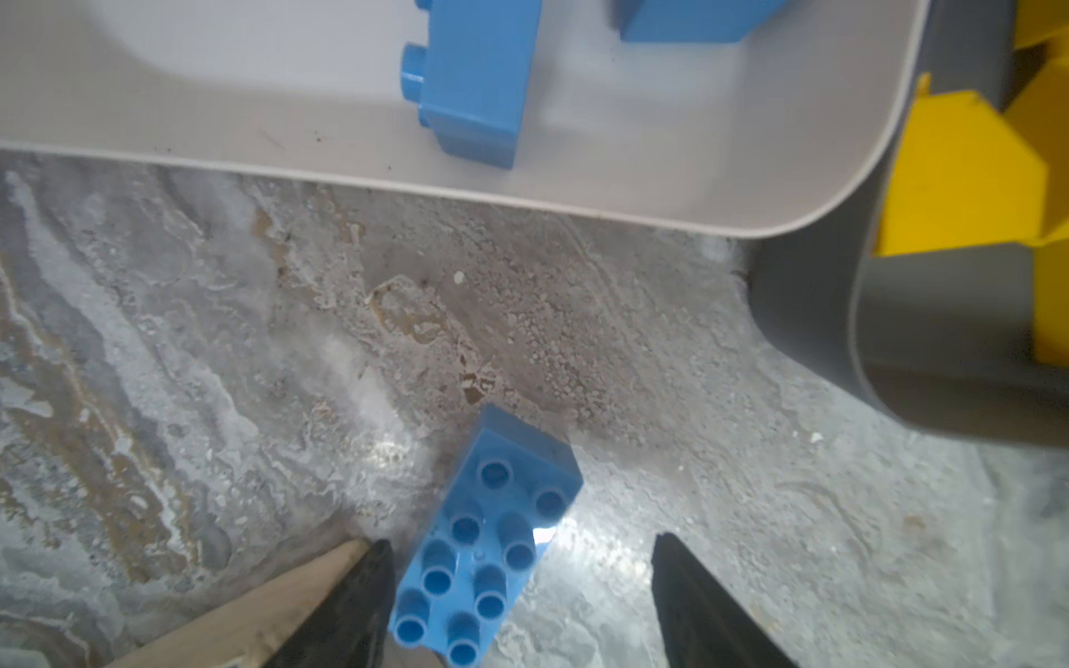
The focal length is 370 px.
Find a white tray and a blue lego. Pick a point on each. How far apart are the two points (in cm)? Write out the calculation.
White tray: pixel (729, 140), depth ≈ 9.9 cm
Blue lego: pixel (518, 481), depth ≈ 9.9 cm
Gap in the image plane ≈ 10.1 cm
Depth gap = 9.9 - 9.9 = 0.0 cm
Total distance = sqrt(gap in the image plane^2 + depth gap^2) = sqrt(10.1^2 + 0.0^2) = 10.1 cm
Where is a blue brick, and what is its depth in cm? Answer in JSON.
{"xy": [721, 21], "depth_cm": 8.6}
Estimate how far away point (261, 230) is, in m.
0.104
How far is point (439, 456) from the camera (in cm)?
11.8
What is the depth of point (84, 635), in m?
0.121
